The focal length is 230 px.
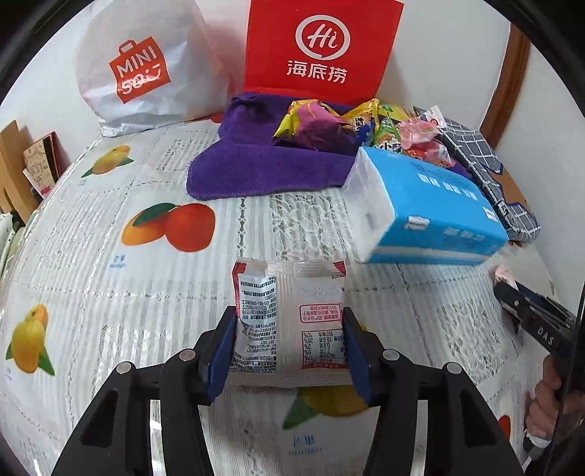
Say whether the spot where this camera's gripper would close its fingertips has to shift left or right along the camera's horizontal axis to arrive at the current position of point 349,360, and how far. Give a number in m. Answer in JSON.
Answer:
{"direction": "right", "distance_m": 0.028}

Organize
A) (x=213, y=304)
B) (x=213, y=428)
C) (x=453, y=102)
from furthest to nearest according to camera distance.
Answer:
(x=453, y=102) > (x=213, y=304) > (x=213, y=428)

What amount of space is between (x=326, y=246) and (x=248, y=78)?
1.001ft

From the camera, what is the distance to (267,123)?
0.29m

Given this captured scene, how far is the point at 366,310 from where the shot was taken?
0.463ft

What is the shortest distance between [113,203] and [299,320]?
20.6 cm

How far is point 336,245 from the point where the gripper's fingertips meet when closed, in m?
0.07

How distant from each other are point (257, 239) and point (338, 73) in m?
0.31

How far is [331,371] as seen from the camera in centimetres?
9.7

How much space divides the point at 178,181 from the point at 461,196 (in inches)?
10.25

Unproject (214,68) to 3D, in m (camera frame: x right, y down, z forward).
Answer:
(-0.112, -0.282, 0.240)

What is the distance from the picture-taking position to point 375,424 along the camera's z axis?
3.64 inches

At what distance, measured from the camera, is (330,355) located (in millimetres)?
98

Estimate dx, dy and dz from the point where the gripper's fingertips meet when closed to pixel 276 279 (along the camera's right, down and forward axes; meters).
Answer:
(-0.006, -0.022, -0.015)

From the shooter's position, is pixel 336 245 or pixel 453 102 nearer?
pixel 336 245

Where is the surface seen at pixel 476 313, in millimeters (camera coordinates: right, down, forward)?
(173, 54, 148)

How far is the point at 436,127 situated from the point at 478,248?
18.1 centimetres

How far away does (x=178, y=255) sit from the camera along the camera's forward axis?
5.75 inches

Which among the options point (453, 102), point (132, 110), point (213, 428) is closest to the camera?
point (213, 428)

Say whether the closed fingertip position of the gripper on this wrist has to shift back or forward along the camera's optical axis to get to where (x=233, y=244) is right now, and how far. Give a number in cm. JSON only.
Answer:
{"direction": "forward", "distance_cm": 2.8}

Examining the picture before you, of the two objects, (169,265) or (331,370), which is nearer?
(331,370)

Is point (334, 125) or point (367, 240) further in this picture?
point (334, 125)

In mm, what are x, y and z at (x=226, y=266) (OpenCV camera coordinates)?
(-41, 8, 147)

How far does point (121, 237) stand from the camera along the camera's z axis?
0.15 meters

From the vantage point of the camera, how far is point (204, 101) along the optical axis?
0.897 ft

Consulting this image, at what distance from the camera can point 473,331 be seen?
0.14 meters

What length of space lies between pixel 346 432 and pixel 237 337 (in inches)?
3.13
